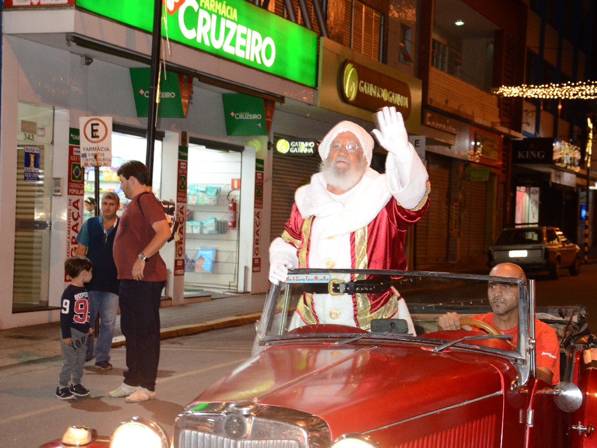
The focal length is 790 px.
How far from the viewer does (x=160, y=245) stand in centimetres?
669

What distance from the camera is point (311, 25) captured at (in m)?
16.8

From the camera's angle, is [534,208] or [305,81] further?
[534,208]

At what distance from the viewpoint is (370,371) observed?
9.95 ft

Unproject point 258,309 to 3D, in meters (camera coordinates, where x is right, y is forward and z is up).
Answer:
(-0.71, 13.88, -1.50)

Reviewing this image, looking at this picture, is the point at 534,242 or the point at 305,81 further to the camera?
the point at 534,242

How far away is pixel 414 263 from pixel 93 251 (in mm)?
14777

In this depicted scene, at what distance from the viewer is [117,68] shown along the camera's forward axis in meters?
12.7

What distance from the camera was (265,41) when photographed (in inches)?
583

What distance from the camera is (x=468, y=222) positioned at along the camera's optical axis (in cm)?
2902

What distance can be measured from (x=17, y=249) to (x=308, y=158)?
897cm

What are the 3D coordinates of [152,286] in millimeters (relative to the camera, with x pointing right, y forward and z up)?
(-1240, 6692, -526)

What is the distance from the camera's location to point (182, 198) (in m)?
14.4

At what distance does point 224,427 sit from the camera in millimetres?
2660

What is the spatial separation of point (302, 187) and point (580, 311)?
2.06 meters

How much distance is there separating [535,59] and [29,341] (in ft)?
97.6

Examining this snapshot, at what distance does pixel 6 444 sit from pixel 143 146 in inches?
349

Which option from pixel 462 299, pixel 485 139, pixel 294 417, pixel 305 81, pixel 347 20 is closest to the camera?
pixel 294 417

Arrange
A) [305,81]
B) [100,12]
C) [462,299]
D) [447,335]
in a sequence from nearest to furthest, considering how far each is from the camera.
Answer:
[447,335] < [462,299] < [100,12] < [305,81]

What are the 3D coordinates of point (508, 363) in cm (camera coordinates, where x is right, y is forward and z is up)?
(91, 341, -61)

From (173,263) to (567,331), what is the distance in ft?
33.3

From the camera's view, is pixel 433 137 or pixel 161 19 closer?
pixel 161 19

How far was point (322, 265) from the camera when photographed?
4355mm
